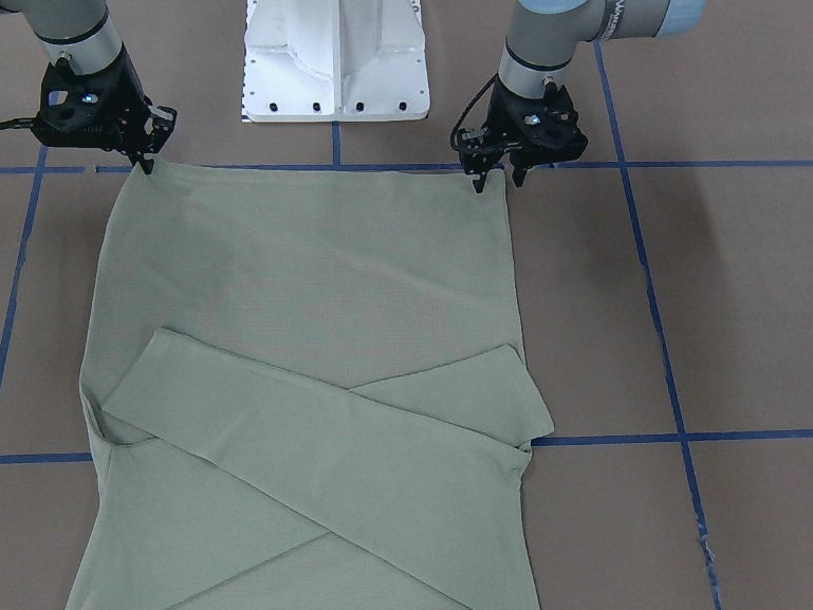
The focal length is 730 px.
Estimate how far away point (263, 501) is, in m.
0.802
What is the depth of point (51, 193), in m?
0.965
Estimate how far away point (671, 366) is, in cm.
89.6
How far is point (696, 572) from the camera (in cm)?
79.5
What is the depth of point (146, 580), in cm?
76.0
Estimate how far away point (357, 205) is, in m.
0.973
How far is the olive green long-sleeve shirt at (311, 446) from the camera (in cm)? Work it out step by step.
Edges: (84, 446), (538, 446)
True size ≈ 51.0 cm
Size in pixels = 538 - 84 = 454 px
Distance = focal length · true size / size in pixels = 730 · 51.0 / 454 = 82.0 cm
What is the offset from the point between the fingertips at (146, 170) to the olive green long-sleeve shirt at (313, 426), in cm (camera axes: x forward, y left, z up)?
-7.8, -21.8, -31.4
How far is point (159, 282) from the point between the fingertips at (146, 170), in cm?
14.2
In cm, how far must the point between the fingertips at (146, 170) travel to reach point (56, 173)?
14.8
